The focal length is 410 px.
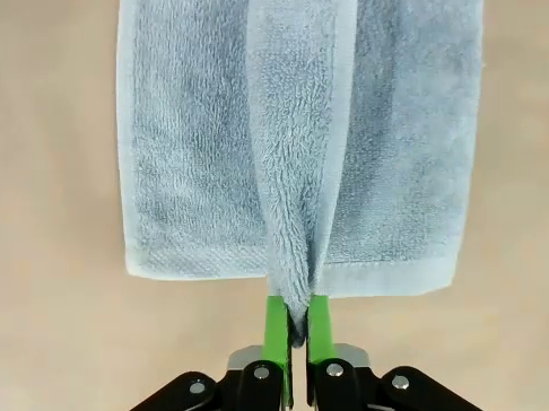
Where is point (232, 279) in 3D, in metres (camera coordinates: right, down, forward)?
(-0.022, 0.038, 0.207)

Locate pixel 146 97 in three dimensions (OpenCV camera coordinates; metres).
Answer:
(-0.057, -0.048, 0.172)

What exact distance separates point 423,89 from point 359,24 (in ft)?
0.15

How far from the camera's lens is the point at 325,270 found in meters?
0.21

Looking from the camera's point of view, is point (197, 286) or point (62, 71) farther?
point (197, 286)

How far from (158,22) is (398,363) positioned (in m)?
0.24

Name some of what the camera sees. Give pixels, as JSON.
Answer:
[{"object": "towel", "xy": [302, 104]}]

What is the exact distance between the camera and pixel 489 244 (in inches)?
8.87

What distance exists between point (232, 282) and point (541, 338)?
0.819 ft

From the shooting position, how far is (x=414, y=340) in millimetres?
240

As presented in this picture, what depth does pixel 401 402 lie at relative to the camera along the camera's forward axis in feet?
0.30

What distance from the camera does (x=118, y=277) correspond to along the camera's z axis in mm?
197

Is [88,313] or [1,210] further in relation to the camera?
[88,313]

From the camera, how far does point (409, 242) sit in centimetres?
20.9

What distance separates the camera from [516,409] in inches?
11.65

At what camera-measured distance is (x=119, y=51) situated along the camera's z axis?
163 mm

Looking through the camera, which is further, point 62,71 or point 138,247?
point 138,247

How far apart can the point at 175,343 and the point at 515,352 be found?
0.25 m
